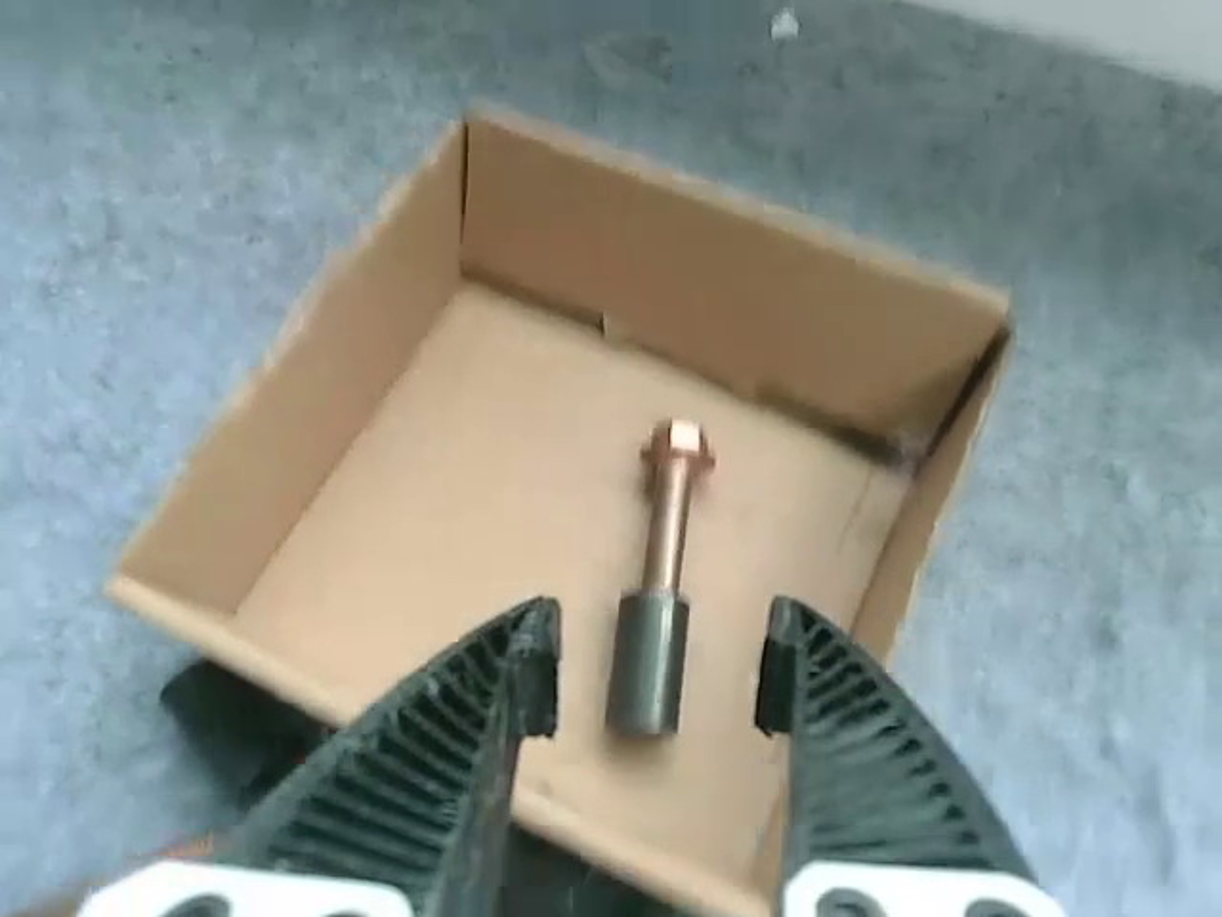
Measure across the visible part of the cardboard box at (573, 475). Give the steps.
Actual span ≈ 15.5 cm
Edges: (281, 340), (896, 626)
Span in pixels = √((896 − 281)² + (626 − 340)²) = 678 px
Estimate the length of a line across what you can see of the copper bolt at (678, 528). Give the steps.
Actual span ≈ 4.4 cm
Edges: (678, 419), (678, 589)
Span in pixels = 589 − 419 = 170 px
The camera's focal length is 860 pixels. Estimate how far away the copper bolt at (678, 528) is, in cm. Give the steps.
Distance = focal length × actual span / span in pixels = 860 × 4.4 / 170 = 22.3 cm
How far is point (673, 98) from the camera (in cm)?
30.0
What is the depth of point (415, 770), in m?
0.090
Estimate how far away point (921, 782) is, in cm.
8.7
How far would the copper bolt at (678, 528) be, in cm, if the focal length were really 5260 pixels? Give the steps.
Distance = focal length × actual span / span in pixels = 5260 × 4.4 / 170 = 136.1 cm
